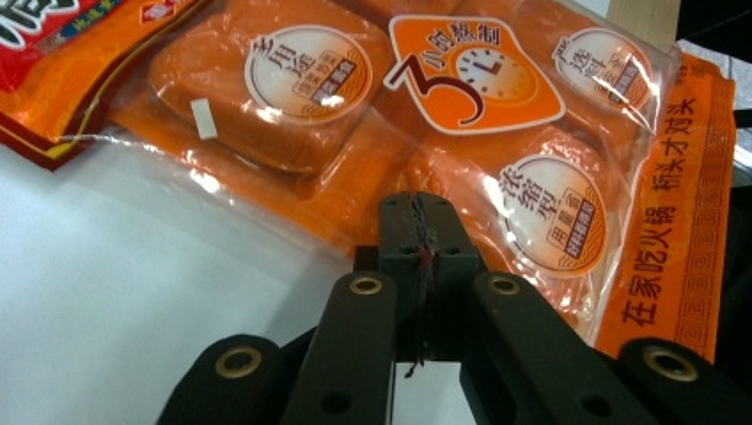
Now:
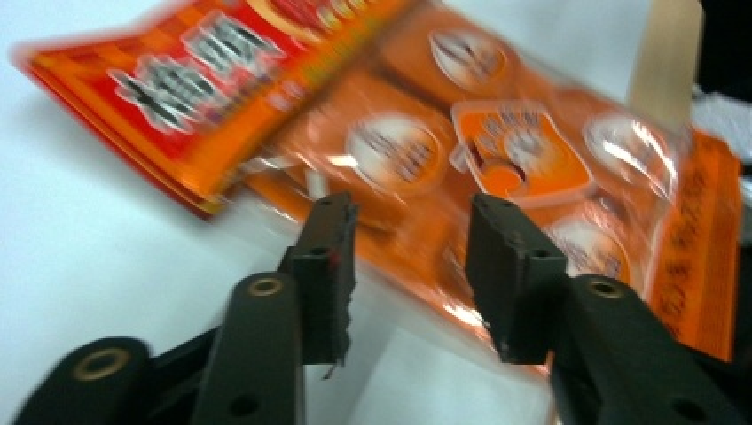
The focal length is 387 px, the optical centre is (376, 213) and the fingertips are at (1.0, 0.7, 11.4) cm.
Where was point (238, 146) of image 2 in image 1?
[99, 70]
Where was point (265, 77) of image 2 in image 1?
out of view
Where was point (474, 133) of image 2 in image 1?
[417, 49]
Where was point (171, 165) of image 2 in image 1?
[6, 100]
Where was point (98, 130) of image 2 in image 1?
out of view
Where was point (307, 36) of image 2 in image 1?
out of view
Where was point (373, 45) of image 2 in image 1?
out of view
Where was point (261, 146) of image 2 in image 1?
[130, 68]
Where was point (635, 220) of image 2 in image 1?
[614, 157]
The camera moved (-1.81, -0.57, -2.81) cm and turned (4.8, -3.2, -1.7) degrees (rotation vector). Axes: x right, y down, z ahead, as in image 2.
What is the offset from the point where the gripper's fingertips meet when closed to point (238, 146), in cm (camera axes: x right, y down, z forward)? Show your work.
Match in image 1: (99, 70)
Lens distortion: small
With the camera's turn undone = (99, 70) rotated by (-4.8, 3.2, 1.7) degrees = (141, 103)
Disparity in x = 141 - 238 = -97 px
Pixels from centre = 141 - 376 = -235 px
Depth = (focal length * move right - pixels from centre * move ahead) / disparity = (387 * (-1.81) - (-235) * (-2.81)) / (-97) = (-700.47 - 660.35) / (-97) = -1360.82 / (-97) = 14.0 cm
Right of the camera = (x - centre x) * depth / focal length = (238 - 376) * 14.0 / 387 = -5.0 cm
Down from the camera = (y - centre y) * depth / focal length = (146 - 213) * 14.0 / 387 = -2.4 cm
From the fingertips = (right, down, depth) - fingertips = (-5.0, -2.4, 14.0) - (1.0, 0.7, 11.4) = (-6.0, -3.1, 2.6) cm
If I closed now, would that point be between the fingertips? no
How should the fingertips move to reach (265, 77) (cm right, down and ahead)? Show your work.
Match in image 1: out of view, so can't triangulate
Depth ~ 15.8 cm
Right of the camera = (x - centre x) * depth / focal length = (265 - 376) * 15.8 / 387 = -4.5 cm
Down from the camera = (y - centre y) * depth / focal length = (77 - 213) * 15.8 / 387 = -5.6 cm
From the fingertips = (right, down, depth) - fingertips = (-4.5, -5.6, 15.8) - (1.0, 0.7, 11.4) = (-5.5, -6.3, 4.4) cm
If I closed now, would that point be between the fingertips? no
